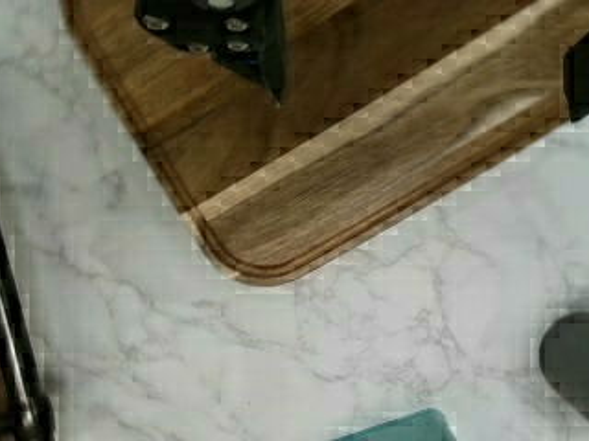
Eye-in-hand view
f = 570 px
**Question:** How much distance separates the camera from pixel <260, 111>?
[A] 43.4 centimeters [B] 222.8 centimeters [C] 129.2 centimeters [D] 74.9 centimeters
**Answer:** [A] 43.4 centimeters

**Question:** How much distance separates the camera from pixel <131, 254>?
[A] 29.8 centimeters [B] 46.3 centimeters
**Answer:** [B] 46.3 centimeters

**Question:** How much distance separates the camera from pixel <577, 372>?
[A] 38.4 centimeters [B] 82.1 centimeters
**Answer:** [A] 38.4 centimeters

**Question:** How much distance separates the camera from pixel <543, 383>?
[A] 20.9 centimeters [B] 44.4 centimeters [C] 94.4 centimeters
**Answer:** [B] 44.4 centimeters

**Question:** How much distance separates the camera from pixel <100, 199>?
[A] 46.4 centimeters [B] 229.3 centimeters [C] 79.0 centimeters [D] 134.6 centimeters
**Answer:** [A] 46.4 centimeters

**Question:** How much distance separates the camera from pixel <275, 160>?
[A] 43.6 centimeters [B] 75.7 centimeters
**Answer:** [A] 43.6 centimeters

**Question:** Find the distance between pixel <361, 247> and the camera.
[A] 45.0 centimeters [B] 75.3 centimeters [C] 126.0 centimeters
**Answer:** [A] 45.0 centimeters

**Question:** Pixel <260, 111> from pixel <100, 199>, distance?
[A] 14.9 centimeters [B] 27.1 centimeters [C] 49.2 centimeters
**Answer:** [A] 14.9 centimeters

